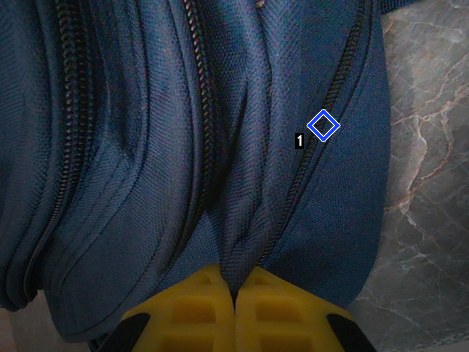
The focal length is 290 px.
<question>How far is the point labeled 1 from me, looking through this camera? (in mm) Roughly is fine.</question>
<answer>about 101 mm</answer>
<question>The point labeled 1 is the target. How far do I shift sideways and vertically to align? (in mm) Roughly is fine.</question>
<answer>right: 30 mm, up: 44 mm</answer>
